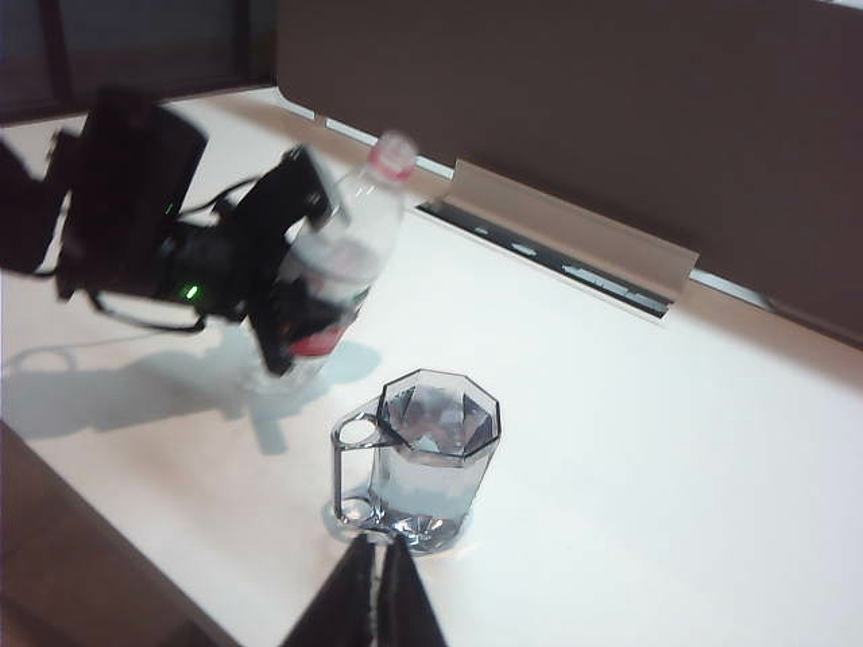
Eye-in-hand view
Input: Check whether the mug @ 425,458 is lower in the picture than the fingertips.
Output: no
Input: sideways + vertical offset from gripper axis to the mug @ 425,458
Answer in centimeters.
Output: left 0.4, down 17.8
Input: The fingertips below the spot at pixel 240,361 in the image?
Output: yes
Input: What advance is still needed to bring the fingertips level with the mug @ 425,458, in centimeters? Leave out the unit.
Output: 20.5
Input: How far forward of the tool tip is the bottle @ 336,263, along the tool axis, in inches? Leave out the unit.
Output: 12.3
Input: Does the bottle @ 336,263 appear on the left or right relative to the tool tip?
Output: left
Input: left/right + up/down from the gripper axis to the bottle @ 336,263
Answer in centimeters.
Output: left 6.8, down 10.3
